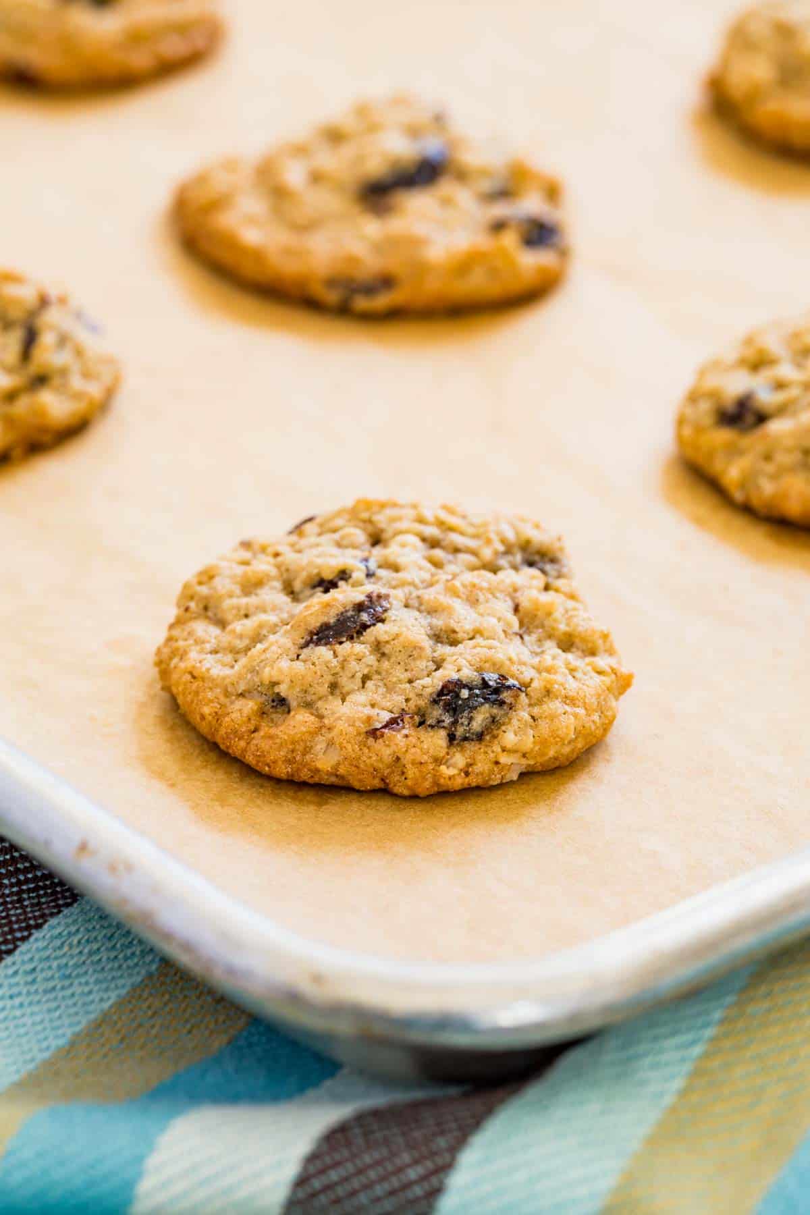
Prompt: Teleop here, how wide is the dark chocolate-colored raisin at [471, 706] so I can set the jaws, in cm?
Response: about 0.9 cm

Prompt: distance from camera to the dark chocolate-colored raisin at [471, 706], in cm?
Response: about 32.6 cm

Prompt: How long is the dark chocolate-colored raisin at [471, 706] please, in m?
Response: about 0.015 m

